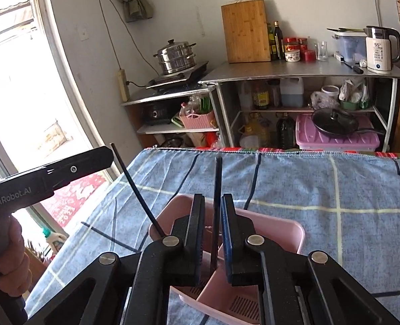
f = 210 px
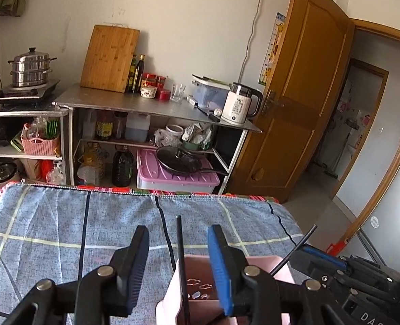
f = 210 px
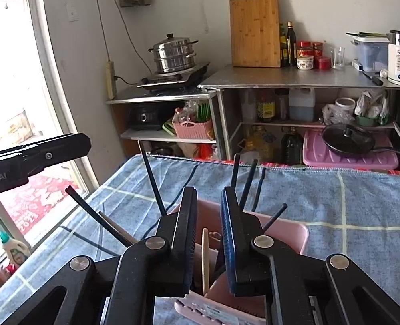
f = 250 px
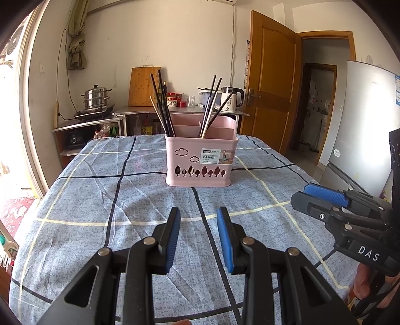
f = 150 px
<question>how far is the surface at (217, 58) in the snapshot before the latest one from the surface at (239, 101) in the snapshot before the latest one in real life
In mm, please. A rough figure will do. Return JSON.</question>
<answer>{"answer_mm": 337}</answer>
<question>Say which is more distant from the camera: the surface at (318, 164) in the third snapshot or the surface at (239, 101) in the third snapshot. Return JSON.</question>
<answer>{"answer": "surface at (239, 101) in the third snapshot"}</answer>
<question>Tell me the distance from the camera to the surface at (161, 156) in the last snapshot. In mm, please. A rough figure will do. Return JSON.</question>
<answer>{"answer_mm": 440}</answer>
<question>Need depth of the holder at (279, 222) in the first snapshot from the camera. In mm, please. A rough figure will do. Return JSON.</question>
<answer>{"answer_mm": 173}</answer>
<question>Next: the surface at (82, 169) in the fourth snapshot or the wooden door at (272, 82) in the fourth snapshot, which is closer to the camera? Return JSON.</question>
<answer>{"answer": "surface at (82, 169) in the fourth snapshot"}</answer>
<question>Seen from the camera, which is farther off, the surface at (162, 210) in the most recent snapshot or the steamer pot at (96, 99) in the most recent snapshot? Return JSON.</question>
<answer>{"answer": "steamer pot at (96, 99) in the most recent snapshot"}</answer>
